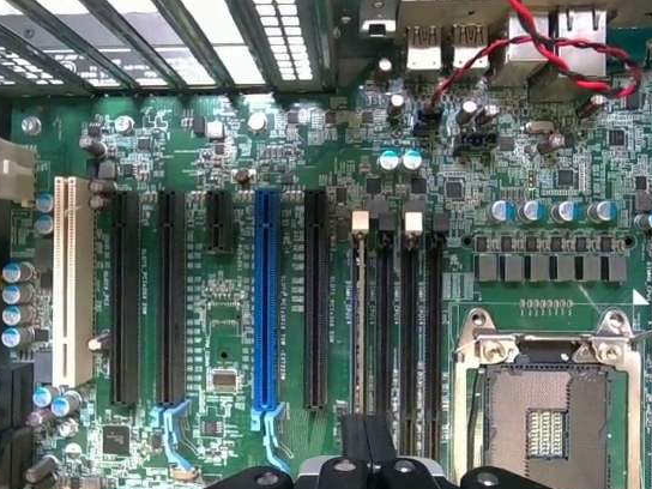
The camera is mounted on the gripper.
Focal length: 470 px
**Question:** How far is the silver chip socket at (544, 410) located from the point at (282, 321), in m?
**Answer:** 0.115

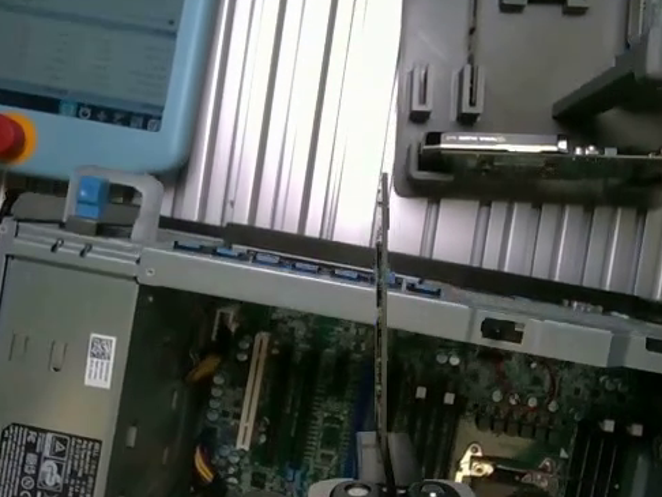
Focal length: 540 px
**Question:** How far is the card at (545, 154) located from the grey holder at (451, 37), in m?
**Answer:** 0.135

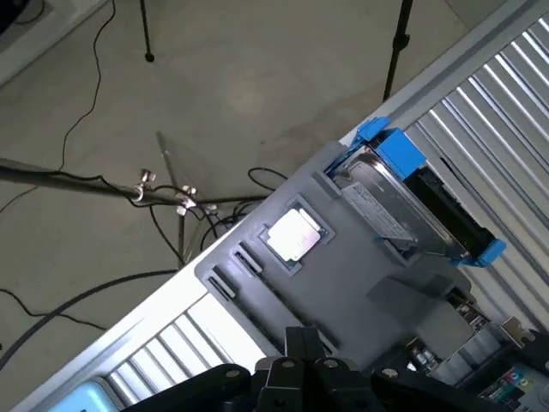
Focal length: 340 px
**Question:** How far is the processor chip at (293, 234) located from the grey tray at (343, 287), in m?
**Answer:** 0.078

